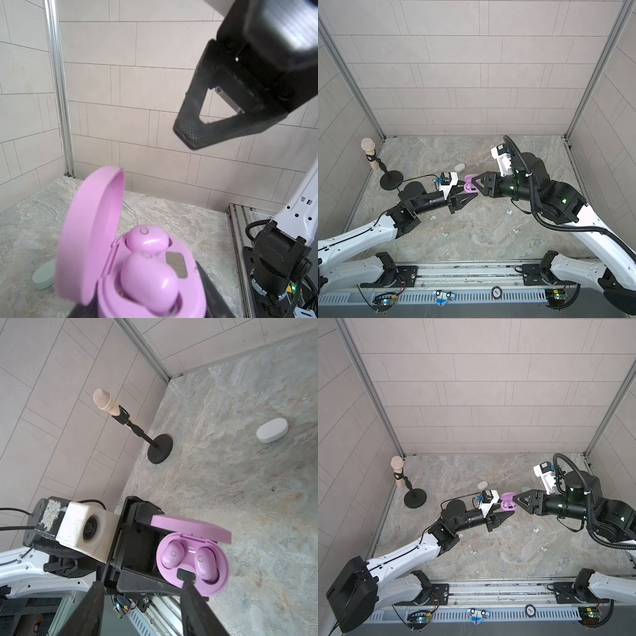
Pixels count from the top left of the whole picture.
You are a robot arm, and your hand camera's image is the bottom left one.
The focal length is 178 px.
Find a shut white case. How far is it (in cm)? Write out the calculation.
Position in the image: (271, 430)
Edges: (268, 421), (277, 439)
Apparent size = sqrt((277 - 268)**2 + (439 - 421)**2) = 20 px
Physical size ~ 4.5 cm
Distance from the camera = focal length * physical size / apparent size = 178 * 4.5 / 20 = 40.0 cm
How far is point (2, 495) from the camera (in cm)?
60.9
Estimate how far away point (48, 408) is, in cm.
62.9
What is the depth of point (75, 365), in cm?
64.3
